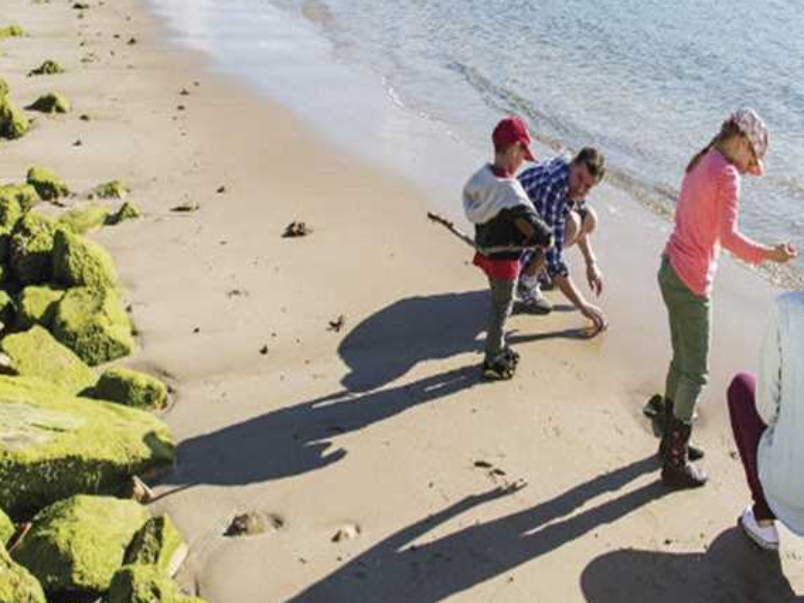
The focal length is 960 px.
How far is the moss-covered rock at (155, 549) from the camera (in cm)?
457.8
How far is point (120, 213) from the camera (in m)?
8.984
